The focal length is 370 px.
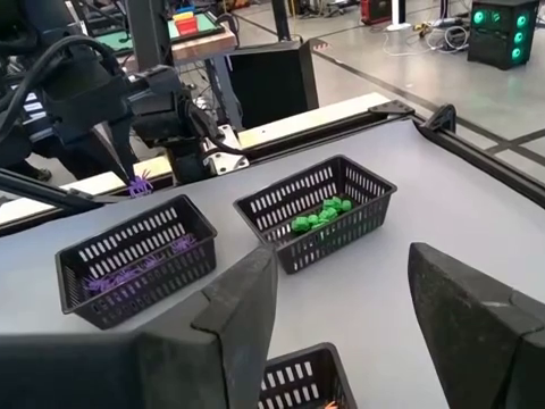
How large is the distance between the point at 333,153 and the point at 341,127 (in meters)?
0.091

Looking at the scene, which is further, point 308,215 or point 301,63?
point 301,63

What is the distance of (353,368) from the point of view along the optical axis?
0.961 feet

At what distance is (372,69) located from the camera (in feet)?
11.695

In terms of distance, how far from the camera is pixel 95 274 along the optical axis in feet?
1.456

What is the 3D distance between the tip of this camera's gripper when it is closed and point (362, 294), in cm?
26.1

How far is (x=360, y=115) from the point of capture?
0.662 m

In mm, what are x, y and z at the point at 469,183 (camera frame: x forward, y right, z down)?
(447, 253, -27)

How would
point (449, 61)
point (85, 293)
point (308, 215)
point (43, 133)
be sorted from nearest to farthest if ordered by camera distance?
point (43, 133) < point (85, 293) < point (308, 215) < point (449, 61)

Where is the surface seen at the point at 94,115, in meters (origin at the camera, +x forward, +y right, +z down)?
(0.323, -0.148, -0.075)

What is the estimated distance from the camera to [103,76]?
31.4cm

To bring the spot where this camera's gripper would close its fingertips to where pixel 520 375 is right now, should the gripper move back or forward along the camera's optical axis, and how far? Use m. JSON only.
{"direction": "back", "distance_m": 0.052}

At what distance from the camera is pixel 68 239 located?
53.2 centimetres

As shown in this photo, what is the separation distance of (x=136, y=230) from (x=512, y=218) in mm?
432

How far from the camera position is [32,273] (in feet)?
1.614

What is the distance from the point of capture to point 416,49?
150.96 inches

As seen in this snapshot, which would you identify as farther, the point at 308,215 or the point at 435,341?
the point at 308,215

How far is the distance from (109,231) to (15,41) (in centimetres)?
20.9

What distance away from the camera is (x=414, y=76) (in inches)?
125.33

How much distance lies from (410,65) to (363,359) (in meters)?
3.713

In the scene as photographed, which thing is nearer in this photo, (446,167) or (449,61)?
(446,167)

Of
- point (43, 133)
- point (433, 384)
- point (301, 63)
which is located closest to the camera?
point (433, 384)

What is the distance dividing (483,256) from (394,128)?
0.315 metres

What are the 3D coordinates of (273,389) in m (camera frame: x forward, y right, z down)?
(0.267, 0.001, 0.134)

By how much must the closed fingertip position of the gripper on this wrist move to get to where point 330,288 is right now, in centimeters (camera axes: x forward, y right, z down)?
(25.9, 3.9, 6.6)

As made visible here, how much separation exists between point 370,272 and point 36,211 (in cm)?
51.9

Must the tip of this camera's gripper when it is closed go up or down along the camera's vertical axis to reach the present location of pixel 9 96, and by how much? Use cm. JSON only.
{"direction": "up", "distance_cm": 10.5}
